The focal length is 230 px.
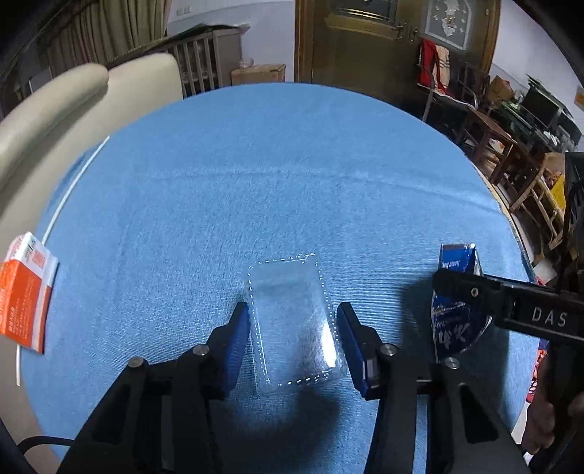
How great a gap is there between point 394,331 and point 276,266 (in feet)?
0.33

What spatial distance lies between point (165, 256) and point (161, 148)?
0.22 metres

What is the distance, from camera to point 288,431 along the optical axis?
0.11 meters

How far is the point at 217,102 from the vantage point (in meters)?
0.39

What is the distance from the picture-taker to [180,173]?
0.25 meters

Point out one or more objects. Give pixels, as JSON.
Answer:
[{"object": "clear plastic blister tray", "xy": [294, 321]}]

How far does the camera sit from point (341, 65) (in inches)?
67.88

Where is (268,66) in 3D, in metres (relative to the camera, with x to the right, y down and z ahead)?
(-0.219, -1.803, 1.645)

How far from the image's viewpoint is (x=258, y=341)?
0.361 ft

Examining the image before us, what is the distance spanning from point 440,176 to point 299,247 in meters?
0.24

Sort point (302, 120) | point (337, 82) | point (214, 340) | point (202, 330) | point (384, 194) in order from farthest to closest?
1. point (337, 82)
2. point (302, 120)
3. point (384, 194)
4. point (202, 330)
5. point (214, 340)

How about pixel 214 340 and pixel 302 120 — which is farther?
pixel 302 120

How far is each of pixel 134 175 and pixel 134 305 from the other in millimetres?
205

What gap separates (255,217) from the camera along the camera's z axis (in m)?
0.21

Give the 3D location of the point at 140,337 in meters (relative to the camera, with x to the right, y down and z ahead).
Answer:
(-0.120, 0.070, 0.140)

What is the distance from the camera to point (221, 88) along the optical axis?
1.501 ft

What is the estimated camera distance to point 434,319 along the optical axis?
13.8 centimetres

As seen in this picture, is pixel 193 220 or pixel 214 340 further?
pixel 193 220
